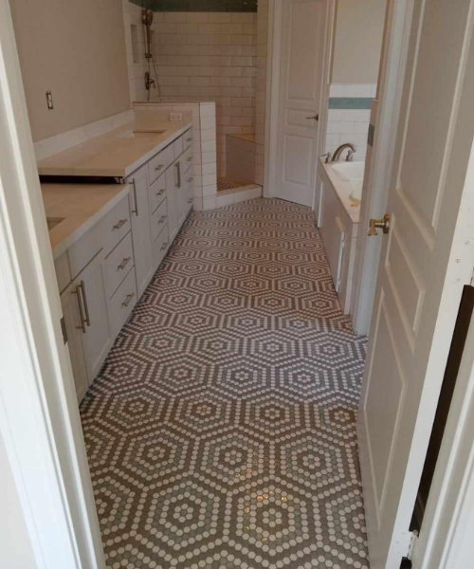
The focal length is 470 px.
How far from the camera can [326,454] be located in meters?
1.84

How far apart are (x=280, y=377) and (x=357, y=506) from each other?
773 millimetres

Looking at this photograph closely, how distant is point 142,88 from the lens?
203 inches

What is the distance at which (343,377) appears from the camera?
229cm

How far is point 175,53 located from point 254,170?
1.82 meters

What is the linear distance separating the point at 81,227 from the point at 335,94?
324cm

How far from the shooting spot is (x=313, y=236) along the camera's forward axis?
13.9ft

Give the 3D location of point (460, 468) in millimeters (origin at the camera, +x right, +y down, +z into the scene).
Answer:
(435, 359, 907)

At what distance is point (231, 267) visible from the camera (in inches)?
141

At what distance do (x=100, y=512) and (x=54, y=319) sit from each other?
1092 mm

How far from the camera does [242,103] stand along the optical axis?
6172 millimetres

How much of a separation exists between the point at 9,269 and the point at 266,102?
473 cm

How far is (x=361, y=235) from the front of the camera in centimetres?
251

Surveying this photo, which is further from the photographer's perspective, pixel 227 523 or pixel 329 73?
pixel 329 73

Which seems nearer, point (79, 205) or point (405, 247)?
point (405, 247)

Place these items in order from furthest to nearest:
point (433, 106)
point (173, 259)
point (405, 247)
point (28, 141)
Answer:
1. point (173, 259)
2. point (405, 247)
3. point (433, 106)
4. point (28, 141)

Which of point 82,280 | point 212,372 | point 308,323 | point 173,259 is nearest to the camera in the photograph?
point 82,280

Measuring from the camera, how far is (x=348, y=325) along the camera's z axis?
108 inches

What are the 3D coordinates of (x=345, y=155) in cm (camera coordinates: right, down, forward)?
(102, -122, 439)

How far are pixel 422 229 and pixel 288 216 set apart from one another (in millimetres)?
3733

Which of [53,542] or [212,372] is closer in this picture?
[53,542]

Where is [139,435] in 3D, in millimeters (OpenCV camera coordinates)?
(-406, 632, 1946)

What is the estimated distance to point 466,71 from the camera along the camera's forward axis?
2.78 feet
